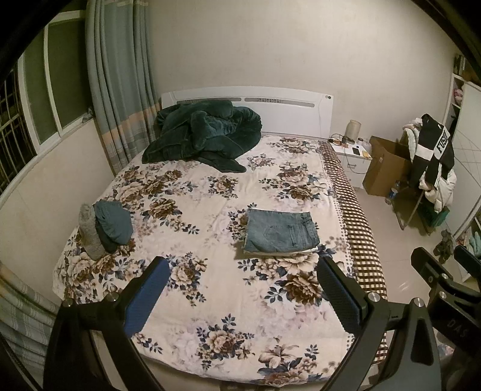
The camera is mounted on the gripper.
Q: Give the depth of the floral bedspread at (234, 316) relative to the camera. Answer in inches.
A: Roughly 24.1in.
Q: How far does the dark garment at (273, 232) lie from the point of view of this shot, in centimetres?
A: Roughly 81.2cm.
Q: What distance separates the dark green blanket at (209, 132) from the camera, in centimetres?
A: Roughly 131.4cm.
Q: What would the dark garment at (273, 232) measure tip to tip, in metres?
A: Roughly 0.320m.
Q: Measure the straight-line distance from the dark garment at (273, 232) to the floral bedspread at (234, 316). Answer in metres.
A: Roughly 0.399m.
